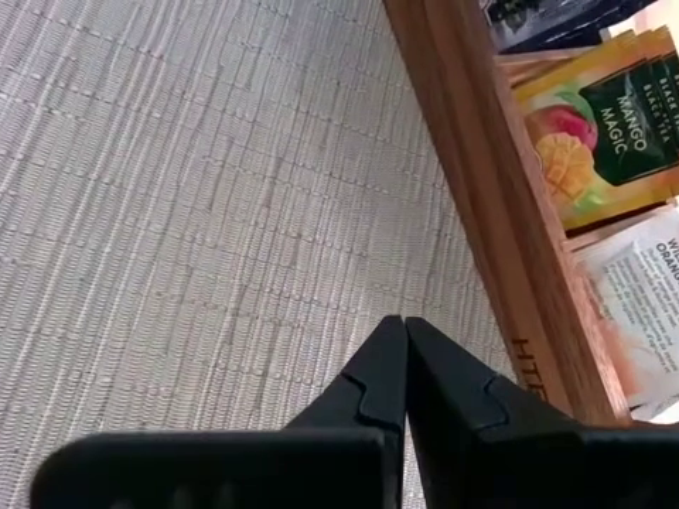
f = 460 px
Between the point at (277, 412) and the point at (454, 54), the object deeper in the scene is the point at (454, 54).
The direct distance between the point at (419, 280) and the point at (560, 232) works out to 0.062 m.
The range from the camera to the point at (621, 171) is 0.184 m.
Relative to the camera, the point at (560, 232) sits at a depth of 0.181 m.
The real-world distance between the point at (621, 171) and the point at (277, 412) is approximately 0.169 m.
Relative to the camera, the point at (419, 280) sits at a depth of 0.203 m.
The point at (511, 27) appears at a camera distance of 0.192 m.
